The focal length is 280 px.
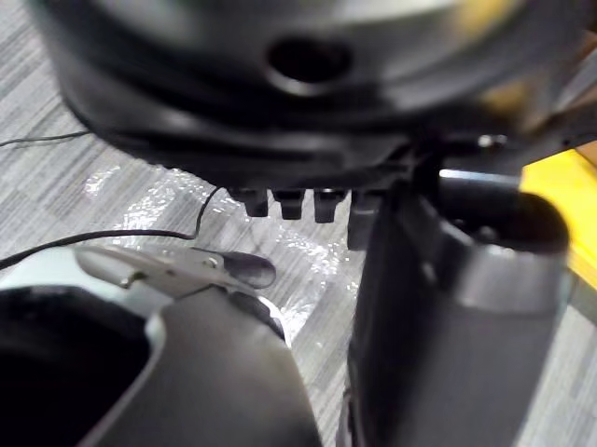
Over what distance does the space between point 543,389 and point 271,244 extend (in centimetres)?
81.2

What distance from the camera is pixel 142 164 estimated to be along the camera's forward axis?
583 mm

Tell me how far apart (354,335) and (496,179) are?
47 mm

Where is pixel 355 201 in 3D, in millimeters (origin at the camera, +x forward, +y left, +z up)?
(95, -15, 13)

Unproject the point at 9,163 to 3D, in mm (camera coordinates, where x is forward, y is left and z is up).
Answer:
(556, 617, 157)

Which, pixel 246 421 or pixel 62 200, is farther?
pixel 62 200

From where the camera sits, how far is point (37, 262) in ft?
0.245

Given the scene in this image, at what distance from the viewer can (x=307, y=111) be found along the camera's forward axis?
0.152 ft

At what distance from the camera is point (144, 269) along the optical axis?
0.110 metres

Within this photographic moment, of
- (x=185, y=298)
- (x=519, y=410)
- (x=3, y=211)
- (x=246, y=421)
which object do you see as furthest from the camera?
(x=3, y=211)

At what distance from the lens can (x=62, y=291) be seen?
0.070 metres

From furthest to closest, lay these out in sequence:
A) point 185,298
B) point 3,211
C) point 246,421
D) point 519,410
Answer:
point 3,211
point 185,298
point 246,421
point 519,410

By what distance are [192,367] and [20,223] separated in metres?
0.737

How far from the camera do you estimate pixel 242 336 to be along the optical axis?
0.337 feet

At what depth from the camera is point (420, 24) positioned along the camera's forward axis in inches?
1.38

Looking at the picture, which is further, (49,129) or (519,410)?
(49,129)

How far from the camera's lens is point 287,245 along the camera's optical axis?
1.984 feet

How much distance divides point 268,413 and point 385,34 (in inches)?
3.57

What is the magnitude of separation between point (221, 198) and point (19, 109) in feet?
1.526

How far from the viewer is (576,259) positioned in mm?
555

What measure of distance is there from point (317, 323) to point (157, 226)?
1.298 ft

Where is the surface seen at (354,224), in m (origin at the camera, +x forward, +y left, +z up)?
(0.112, -0.018, 0.006)

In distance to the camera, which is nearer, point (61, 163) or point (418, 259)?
point (418, 259)
